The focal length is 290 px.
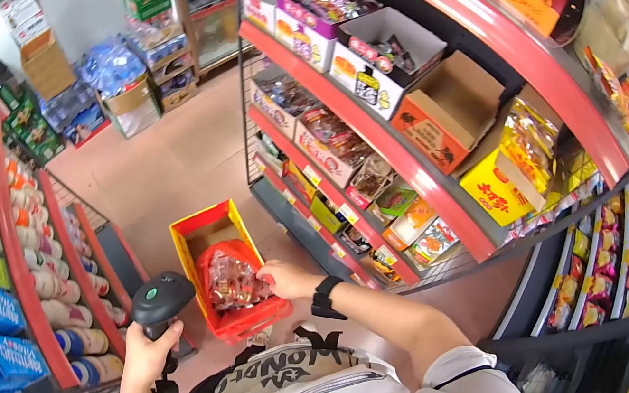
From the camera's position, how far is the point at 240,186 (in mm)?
1454

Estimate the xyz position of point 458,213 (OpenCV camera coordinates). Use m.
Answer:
(0.258, 0.036, 0.474)

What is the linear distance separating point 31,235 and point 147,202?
89.3 cm

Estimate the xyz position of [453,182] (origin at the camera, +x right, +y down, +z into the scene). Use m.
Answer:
(0.252, -0.018, 0.482)

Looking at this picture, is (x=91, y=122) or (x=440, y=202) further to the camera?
(x=91, y=122)

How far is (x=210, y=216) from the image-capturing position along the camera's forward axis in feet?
2.701

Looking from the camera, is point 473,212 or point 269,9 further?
point 269,9

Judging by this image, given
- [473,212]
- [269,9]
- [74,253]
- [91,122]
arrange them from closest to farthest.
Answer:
1. [473,212]
2. [269,9]
3. [74,253]
4. [91,122]

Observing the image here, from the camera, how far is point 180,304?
13.14 inches

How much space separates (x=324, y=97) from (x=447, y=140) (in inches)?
10.63

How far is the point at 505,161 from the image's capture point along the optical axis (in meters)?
0.372

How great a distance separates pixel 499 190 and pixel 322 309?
352 mm

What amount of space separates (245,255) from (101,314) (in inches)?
17.71

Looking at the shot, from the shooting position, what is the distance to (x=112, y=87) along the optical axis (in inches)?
46.00

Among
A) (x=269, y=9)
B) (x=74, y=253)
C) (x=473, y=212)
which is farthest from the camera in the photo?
(x=74, y=253)

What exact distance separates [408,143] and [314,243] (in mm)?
830

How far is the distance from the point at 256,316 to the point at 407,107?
1.992ft

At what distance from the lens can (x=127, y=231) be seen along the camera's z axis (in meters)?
1.261

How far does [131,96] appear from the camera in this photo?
4.293 ft

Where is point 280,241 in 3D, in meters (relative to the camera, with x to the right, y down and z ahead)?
(-0.162, 0.222, 1.408)

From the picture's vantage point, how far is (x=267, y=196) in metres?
1.360

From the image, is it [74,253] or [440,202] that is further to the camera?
[74,253]

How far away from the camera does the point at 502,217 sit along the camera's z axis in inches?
17.10
